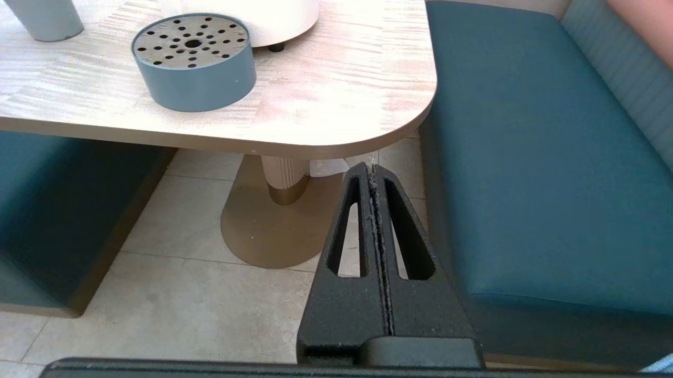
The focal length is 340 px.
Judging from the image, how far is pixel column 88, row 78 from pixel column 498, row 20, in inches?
49.9 in
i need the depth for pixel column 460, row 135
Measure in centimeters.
80.0 cm
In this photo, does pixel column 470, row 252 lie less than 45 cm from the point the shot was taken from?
Nope
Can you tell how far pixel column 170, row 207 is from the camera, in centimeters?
117.3 cm
